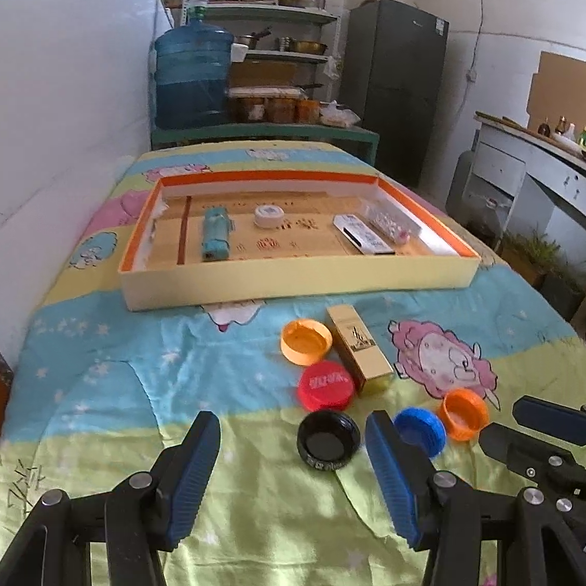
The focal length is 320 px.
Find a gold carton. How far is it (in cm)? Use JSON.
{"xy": [358, 351], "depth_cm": 17.8}
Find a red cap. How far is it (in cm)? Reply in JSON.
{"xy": [326, 385], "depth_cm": 16.5}
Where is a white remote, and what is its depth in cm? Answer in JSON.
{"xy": [361, 235], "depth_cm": 28.8}
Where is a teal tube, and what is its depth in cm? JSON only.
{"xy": [216, 232], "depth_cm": 26.4}
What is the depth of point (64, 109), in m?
0.22
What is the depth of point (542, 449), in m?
0.10
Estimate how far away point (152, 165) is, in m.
0.52
